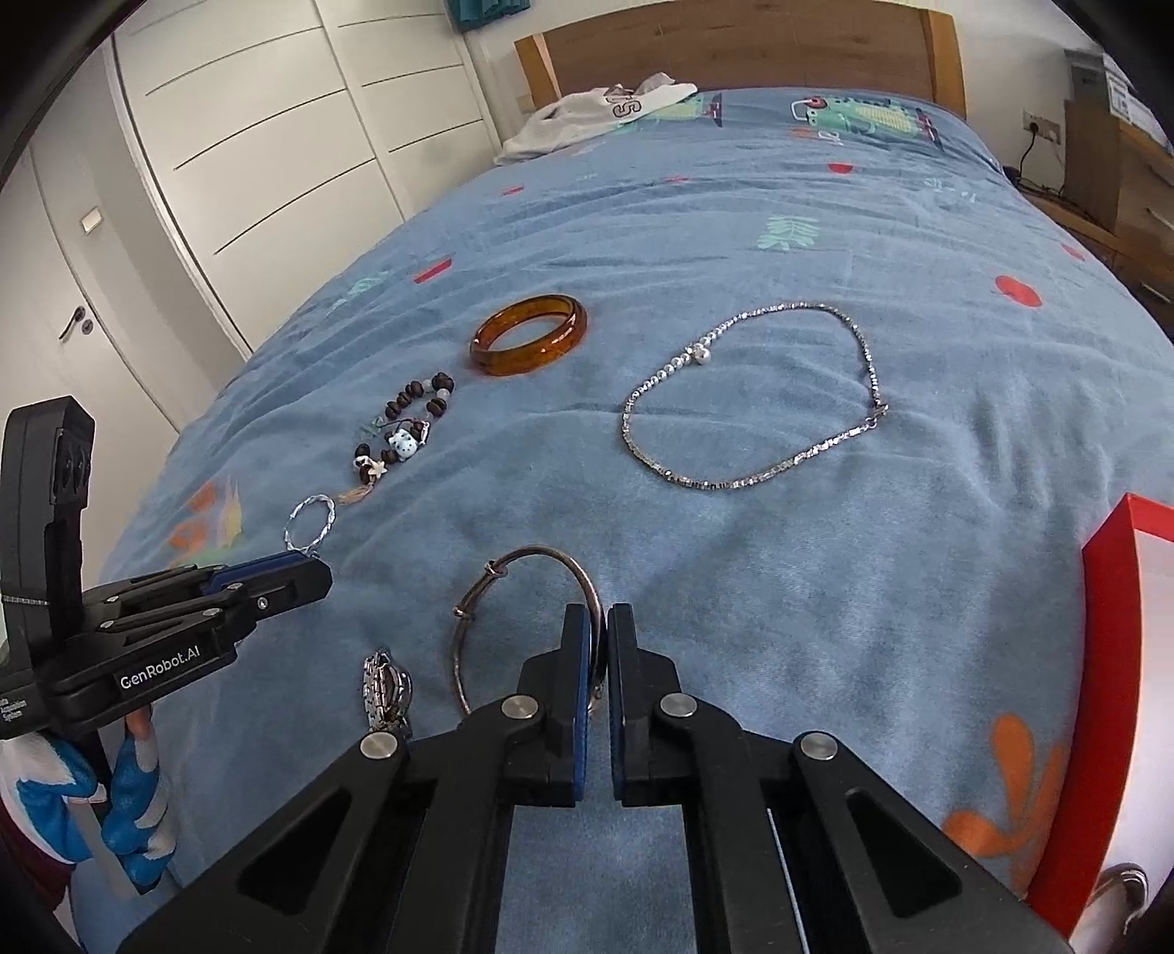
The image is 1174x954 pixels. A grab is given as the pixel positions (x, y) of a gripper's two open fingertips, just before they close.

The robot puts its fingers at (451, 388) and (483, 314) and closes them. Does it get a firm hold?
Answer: No

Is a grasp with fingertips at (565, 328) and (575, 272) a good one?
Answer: No

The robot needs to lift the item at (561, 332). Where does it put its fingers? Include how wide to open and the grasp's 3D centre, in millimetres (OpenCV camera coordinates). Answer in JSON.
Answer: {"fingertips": [[460, 358], [594, 307]], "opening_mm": 90, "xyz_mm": [-44, -105, 265]}

